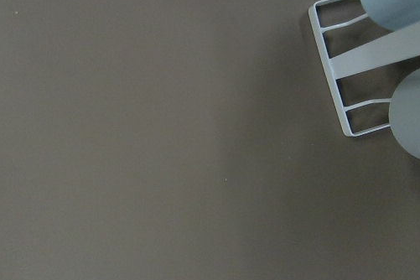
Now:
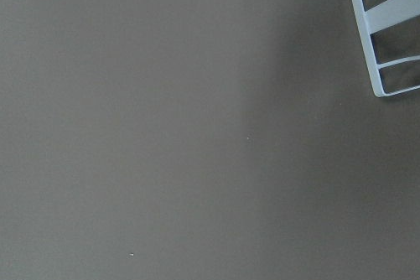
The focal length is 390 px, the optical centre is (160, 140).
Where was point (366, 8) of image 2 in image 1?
[331, 56]
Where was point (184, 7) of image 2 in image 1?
[161, 60]
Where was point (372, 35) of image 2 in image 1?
[338, 80]
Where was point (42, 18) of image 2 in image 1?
[29, 75]
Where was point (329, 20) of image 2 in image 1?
[297, 67]
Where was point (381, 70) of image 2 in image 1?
[348, 111]
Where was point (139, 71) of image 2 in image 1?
[121, 121]
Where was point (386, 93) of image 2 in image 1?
[353, 133]
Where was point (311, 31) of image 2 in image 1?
[281, 77]
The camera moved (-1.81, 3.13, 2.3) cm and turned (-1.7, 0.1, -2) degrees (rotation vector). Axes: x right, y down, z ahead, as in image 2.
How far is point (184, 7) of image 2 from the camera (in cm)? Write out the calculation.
Same point in image 1: (161, 60)
Lens distortion: small
Without the rotation = (161, 60) rotated by (1.7, -0.1, 2) degrees = (163, 48)
Disparity in y = 48 - 7 = 41 px
Pixels from centre = 48 - 140 = -92 px
Depth = (focal length * move down - pixels from centre * move ahead) / disparity = (390 * 3.13 - (-92) * 2.3) / 41 = (1220.7 - (-211.6)) / 41 = 1432.3 / 41 = 34.9 cm
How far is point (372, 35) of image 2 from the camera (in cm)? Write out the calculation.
Same point in image 1: (338, 80)
Lens distortion: small
Without the rotation = (338, 80) rotated by (1.7, -0.1, 2) degrees = (340, 74)
Disparity in y = 74 - 35 = 39 px
Pixels from centre = 74 - 140 = -66 px
Depth = (focal length * move down - pixels from centre * move ahead) / disparity = (390 * 3.13 - (-66) * 2.3) / 39 = (1220.7 - (-151.8)) / 39 = 1372.5 / 39 = 35.2 cm
